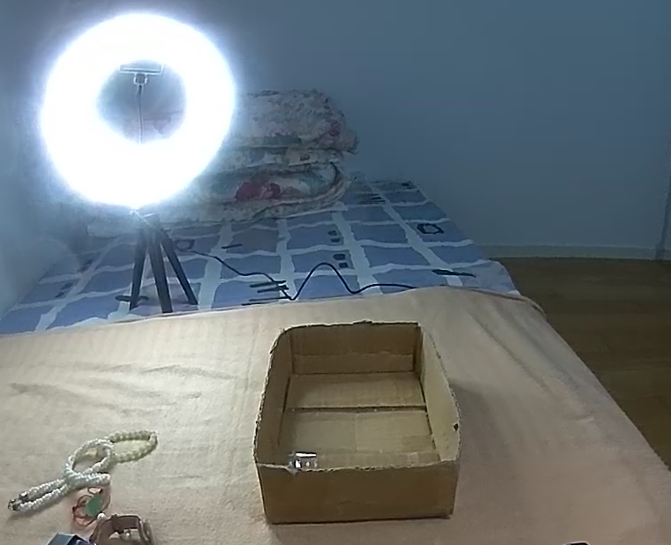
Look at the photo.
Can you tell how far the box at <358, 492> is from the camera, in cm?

40.3 centimeters

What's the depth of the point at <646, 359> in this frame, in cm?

133.0 centimeters

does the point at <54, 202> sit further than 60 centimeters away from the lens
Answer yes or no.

yes

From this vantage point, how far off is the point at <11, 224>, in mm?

1060 millimeters

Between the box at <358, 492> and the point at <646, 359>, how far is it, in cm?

126.0 centimeters

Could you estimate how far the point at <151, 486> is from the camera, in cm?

47.0 centimeters

